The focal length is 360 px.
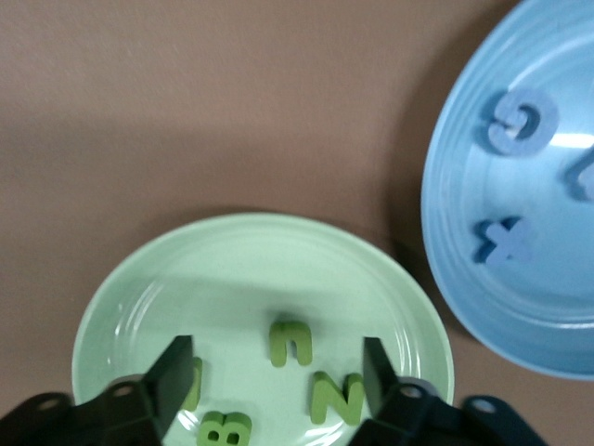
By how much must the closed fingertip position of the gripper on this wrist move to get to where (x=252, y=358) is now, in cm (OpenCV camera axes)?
(-1.7, 1.4, 4.4)

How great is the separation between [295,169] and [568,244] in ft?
0.493

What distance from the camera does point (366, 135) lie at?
7.12 inches

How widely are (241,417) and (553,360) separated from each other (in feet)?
0.575

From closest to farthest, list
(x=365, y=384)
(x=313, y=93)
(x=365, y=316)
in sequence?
(x=365, y=384)
(x=313, y=93)
(x=365, y=316)

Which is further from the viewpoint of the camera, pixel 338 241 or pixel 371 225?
pixel 371 225

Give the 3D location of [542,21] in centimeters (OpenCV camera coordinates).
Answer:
(10.1, -8.6, 14.9)

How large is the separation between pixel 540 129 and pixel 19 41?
0.817 feet

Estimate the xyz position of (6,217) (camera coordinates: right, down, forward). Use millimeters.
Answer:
(-158, -5, 192)

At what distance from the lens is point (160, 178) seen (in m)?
0.186

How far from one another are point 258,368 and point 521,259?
155 millimetres

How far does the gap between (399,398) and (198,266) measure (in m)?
0.122

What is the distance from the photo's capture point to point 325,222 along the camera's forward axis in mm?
192

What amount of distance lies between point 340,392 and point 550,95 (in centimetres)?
18.9

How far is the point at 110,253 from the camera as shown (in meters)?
0.197

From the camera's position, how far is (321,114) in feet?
0.585

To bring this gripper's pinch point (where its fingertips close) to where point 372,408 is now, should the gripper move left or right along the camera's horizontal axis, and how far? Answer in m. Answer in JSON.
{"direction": "right", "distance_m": 0.037}

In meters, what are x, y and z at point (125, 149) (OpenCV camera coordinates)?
(-0.089, -0.040, 0.183)

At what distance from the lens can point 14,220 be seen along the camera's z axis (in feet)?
0.631

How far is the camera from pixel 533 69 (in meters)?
0.164

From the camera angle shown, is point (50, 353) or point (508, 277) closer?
point (508, 277)

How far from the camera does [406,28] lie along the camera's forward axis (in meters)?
0.168

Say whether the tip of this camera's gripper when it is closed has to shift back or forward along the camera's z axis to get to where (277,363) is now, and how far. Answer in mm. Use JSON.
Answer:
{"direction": "forward", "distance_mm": 34}

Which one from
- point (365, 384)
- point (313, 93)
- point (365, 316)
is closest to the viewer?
point (365, 384)

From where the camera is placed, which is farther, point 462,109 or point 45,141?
point 45,141

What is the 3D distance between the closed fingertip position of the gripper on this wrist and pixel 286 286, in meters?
0.044

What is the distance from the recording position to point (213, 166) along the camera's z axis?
185 millimetres
